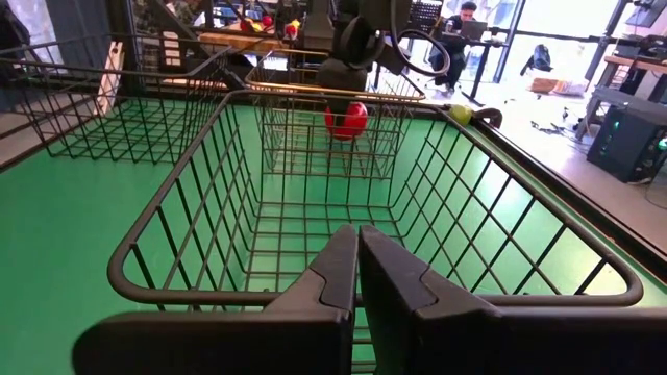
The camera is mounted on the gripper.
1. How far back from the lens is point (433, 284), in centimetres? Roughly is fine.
around 7 cm
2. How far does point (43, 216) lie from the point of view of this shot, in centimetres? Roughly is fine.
around 33 cm
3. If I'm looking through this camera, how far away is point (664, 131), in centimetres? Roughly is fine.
around 254 cm
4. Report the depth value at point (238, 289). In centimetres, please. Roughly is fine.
around 28 cm
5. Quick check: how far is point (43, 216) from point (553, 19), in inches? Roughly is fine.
around 172 in
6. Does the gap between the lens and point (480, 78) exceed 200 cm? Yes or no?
yes
